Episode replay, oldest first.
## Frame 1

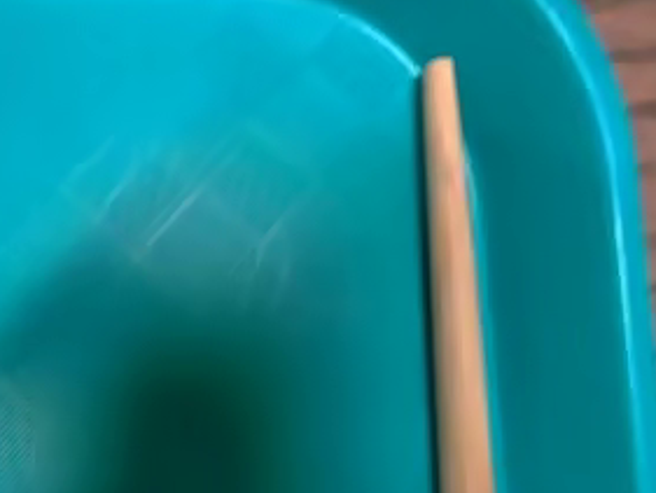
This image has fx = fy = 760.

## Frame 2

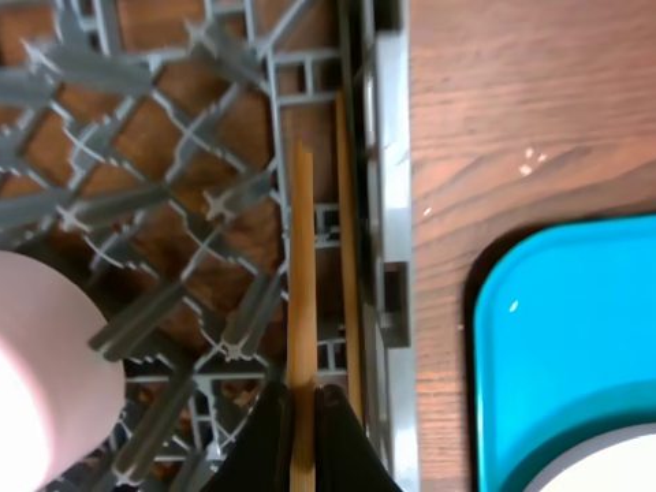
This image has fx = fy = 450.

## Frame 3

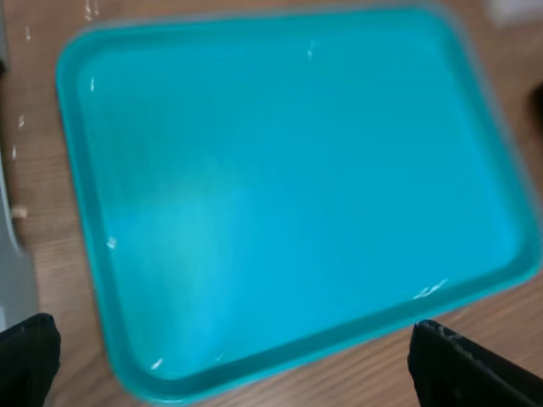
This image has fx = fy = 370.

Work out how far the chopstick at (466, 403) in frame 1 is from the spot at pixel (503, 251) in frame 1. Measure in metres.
0.022 meters

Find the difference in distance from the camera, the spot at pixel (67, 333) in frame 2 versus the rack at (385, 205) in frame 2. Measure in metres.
0.048 meters

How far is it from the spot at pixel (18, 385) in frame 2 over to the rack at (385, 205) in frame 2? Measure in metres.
0.153 meters

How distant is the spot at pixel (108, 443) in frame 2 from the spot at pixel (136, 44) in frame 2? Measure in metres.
0.224 meters

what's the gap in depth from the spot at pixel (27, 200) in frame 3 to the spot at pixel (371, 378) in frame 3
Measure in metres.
0.056 meters

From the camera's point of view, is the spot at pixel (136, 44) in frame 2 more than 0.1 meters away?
Yep

